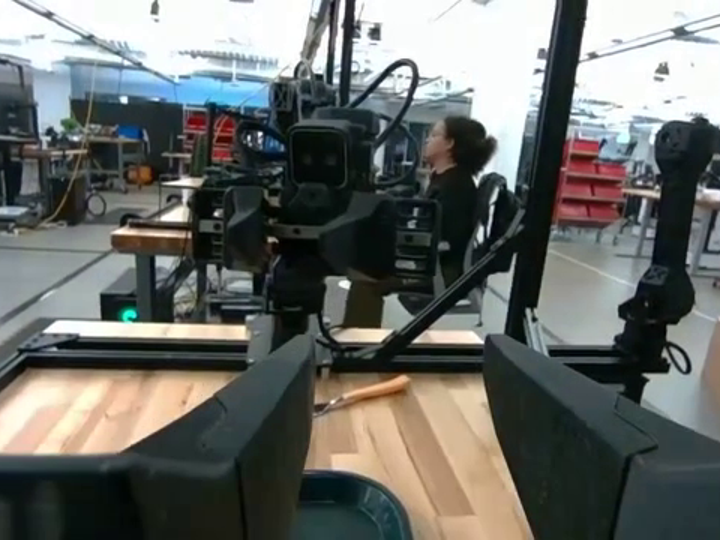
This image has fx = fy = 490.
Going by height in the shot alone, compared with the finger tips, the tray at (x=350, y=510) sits lower.
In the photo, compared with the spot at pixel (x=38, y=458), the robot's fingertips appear higher.
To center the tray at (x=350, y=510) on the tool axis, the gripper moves 2.2 centimeters to the left and 31.0 centimeters down.
